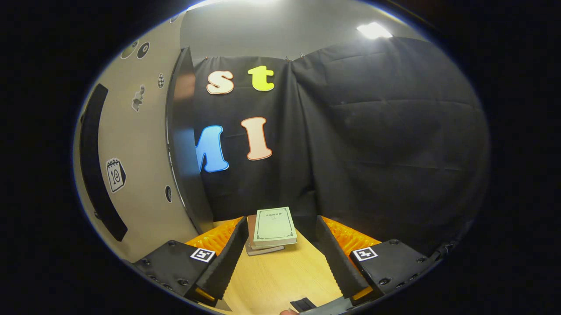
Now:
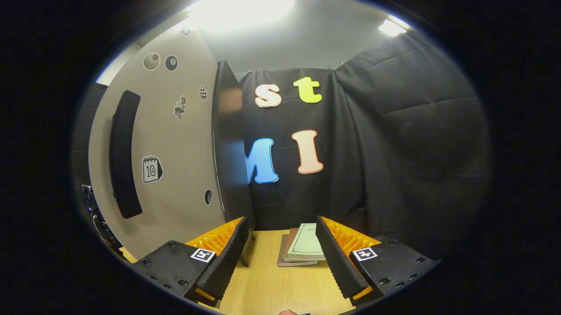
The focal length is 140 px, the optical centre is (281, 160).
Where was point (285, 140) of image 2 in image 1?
[235, 127]
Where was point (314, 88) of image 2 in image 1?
[267, 77]
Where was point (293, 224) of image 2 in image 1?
[249, 211]
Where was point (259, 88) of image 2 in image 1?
[213, 74]
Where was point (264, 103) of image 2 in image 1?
[216, 90]
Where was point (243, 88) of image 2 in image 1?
[197, 74]
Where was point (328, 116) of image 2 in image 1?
[278, 104]
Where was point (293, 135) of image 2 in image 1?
[243, 122]
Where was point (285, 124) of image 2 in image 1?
[235, 111]
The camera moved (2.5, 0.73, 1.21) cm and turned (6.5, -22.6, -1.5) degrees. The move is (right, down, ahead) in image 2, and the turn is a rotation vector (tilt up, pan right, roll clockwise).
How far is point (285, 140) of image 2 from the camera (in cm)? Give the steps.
Match in image 1: (235, 127)
Lens distortion: too large to triangulate
Depth ≈ 87.9 cm
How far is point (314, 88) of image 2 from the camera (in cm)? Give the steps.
Match in image 1: (267, 77)
Lens distortion: too large to triangulate
Depth ≈ 92.3 cm
